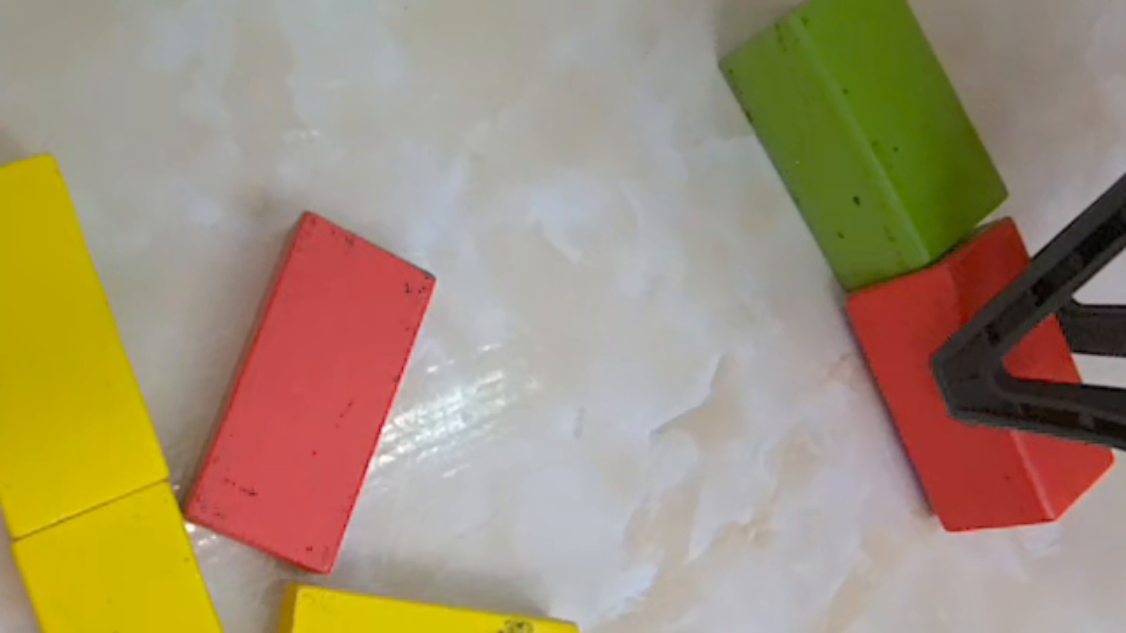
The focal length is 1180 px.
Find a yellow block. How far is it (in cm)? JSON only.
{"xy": [9, 290], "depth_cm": 21.1}
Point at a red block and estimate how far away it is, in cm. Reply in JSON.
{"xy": [325, 362], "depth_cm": 22.8}
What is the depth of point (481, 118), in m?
0.257
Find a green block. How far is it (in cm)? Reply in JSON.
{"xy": [839, 85], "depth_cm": 25.6}
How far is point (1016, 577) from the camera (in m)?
0.295
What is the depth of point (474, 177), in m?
0.256
